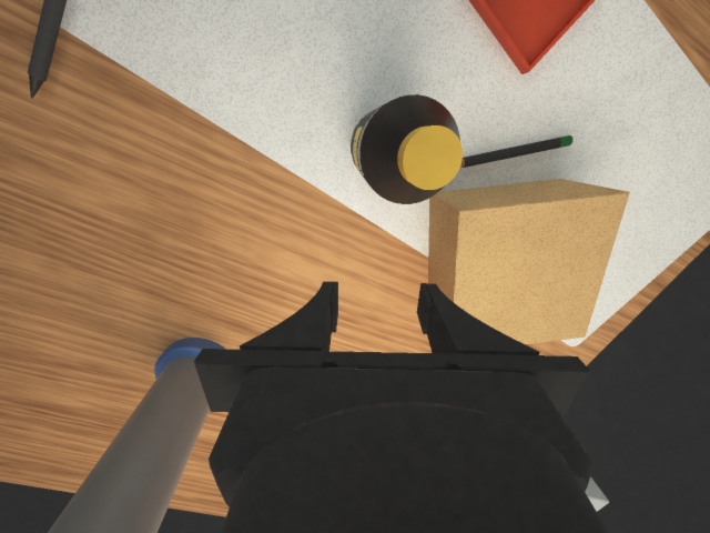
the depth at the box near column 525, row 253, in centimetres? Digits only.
24.8

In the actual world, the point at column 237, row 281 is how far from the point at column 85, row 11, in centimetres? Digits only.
24.8

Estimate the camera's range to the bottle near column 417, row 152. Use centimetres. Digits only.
14.1

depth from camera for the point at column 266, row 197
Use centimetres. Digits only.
28.9

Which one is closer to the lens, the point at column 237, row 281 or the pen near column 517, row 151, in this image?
pen near column 517, row 151

